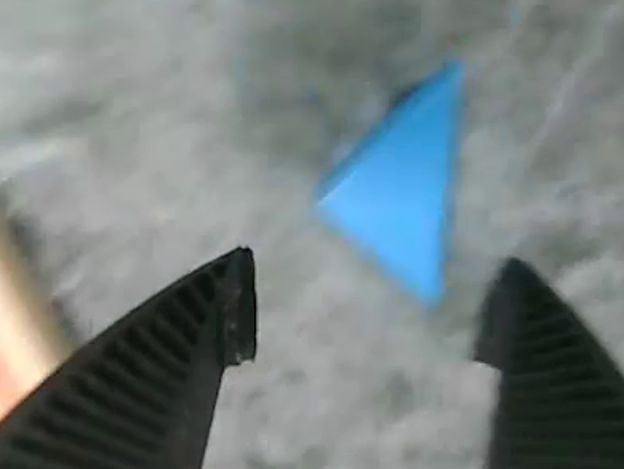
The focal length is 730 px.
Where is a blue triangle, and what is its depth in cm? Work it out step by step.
Pixel: (386, 194)
Edge pixels: (332, 171), (452, 183)
Size in the image = sqrt((452 - 332)**2 + (183 - 171)**2) = 121 px
Actual size ~ 2.2 cm
Depth = focal length * actual size / size in the image = 730 * 2.2 / 121 = 13.3 cm
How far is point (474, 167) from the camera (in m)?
0.142
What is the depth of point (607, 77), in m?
0.134
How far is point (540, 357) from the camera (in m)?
0.099
